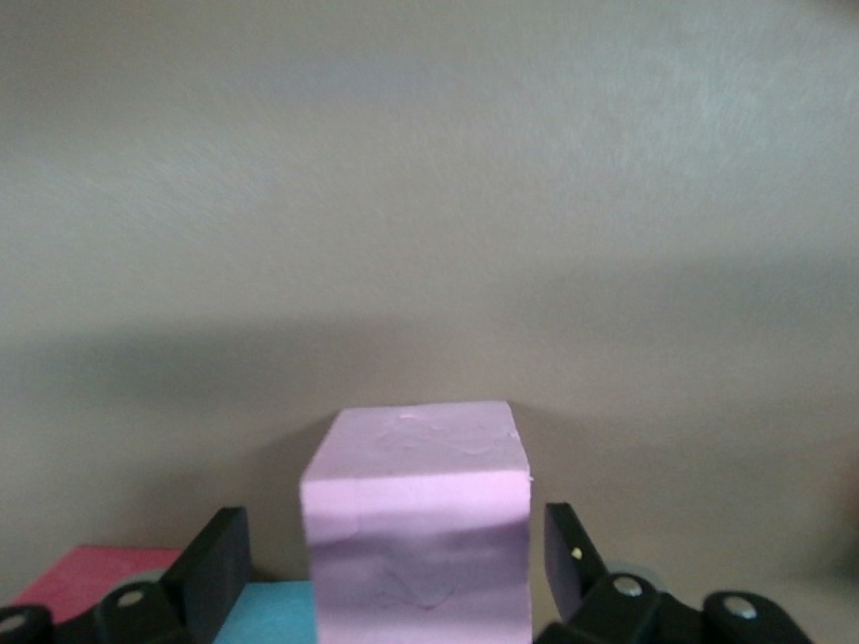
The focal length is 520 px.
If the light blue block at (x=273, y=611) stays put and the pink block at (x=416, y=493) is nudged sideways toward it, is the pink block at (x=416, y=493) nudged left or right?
left
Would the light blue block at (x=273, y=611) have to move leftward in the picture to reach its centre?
no
